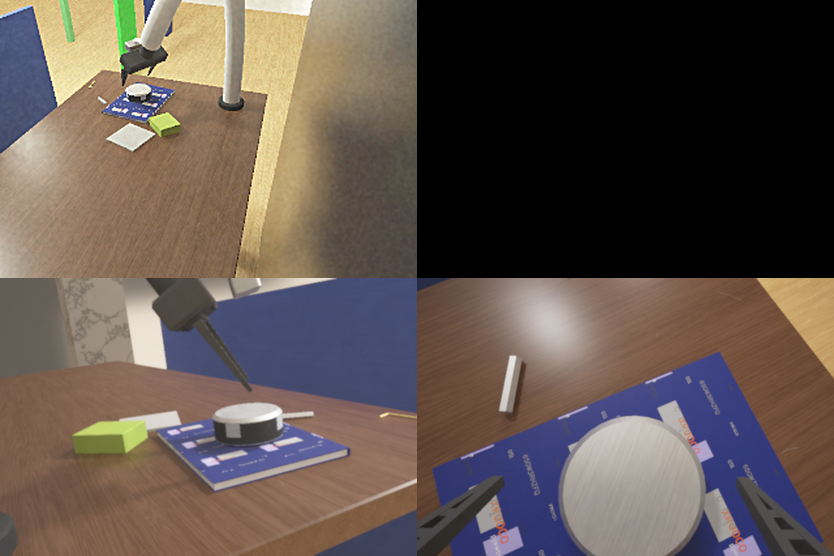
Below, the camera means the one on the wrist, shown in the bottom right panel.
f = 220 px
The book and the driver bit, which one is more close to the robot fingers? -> the book
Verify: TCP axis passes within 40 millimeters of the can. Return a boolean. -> true
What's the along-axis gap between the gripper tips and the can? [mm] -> 22 millimeters
